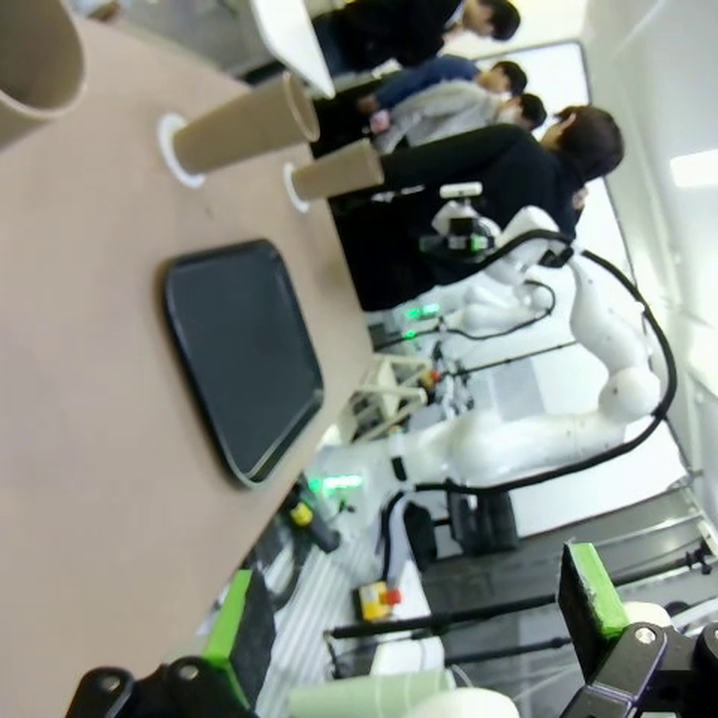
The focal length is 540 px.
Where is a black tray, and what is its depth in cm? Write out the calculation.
Location: (237, 322)
Endpoints: (212, 250), (281, 455)
Apparent size = √((281 - 212)² + (455 - 250)²) = 216 px
Real size ≈ 26.5 cm
Depth = focal length · real size / apparent size = 540 · 26.5 / 216 = 66.2 cm
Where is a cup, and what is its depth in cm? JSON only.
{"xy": [272, 118], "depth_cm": 55.1}
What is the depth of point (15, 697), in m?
0.23
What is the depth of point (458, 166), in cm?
116.8
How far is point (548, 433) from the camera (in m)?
1.01
